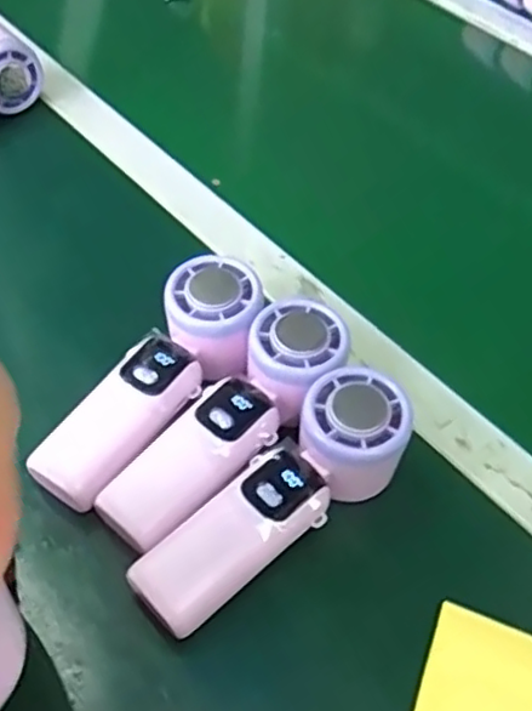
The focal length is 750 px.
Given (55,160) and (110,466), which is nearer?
(110,466)

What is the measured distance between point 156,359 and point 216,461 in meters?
0.072

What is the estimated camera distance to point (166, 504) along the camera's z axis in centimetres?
37.6

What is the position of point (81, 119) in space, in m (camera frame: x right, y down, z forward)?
(-0.152, -0.193, 0.630)

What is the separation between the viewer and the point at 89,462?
385mm

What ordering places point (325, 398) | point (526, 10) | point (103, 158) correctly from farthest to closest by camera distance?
1. point (526, 10)
2. point (103, 158)
3. point (325, 398)

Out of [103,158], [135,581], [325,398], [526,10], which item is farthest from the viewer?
[526,10]

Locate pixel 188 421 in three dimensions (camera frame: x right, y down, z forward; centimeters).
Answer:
(-4.2, 3.6, 40.1)

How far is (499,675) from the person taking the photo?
0.362 metres

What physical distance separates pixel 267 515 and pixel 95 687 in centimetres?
11.3

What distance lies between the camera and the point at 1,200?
0.598m

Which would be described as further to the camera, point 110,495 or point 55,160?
point 55,160

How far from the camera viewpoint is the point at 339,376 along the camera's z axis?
1.307 feet

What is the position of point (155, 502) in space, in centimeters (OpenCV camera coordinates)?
(-5.6, 7.5, 37.7)

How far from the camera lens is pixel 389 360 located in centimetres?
47.6

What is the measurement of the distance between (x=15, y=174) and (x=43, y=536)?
33.1 centimetres

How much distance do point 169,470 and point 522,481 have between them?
0.669 feet

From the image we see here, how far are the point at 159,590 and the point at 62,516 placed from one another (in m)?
0.079

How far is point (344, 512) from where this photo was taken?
0.402 metres

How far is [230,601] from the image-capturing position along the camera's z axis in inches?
14.25

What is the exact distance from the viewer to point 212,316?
0.425 m

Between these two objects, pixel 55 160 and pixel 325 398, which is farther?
pixel 55 160

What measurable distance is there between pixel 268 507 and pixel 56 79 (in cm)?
46.1
